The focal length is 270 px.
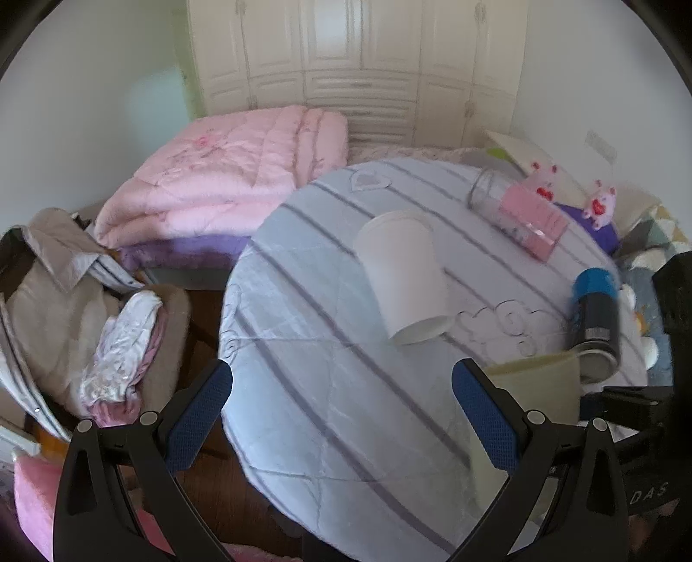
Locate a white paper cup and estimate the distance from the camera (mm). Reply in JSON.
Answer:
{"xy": [405, 277], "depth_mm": 190}

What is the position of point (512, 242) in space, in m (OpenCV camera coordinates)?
(0.221, -0.054, 0.288)

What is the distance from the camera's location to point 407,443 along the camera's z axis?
15.9 cm

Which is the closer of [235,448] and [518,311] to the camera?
[235,448]

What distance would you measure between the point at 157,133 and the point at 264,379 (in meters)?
3.013

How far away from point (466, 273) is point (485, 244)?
0.206 feet

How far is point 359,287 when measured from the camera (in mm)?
247

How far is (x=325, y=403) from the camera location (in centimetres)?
17.9

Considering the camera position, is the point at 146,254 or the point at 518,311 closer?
the point at 518,311

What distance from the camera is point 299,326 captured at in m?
0.221

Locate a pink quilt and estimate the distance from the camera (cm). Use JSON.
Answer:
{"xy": [225, 173], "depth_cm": 71.6}

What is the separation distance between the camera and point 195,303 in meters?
1.069

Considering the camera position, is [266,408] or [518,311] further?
[518,311]

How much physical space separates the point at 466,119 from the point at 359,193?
1.848 metres

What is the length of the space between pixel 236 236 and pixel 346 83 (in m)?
1.409

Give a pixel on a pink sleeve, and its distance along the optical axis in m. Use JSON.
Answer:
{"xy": [519, 212], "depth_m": 0.254}

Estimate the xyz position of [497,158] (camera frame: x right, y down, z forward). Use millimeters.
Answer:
(766, -614, 1034)

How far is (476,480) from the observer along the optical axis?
0.134 meters

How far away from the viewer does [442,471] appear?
14.3 centimetres

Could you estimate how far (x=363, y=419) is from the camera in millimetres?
171
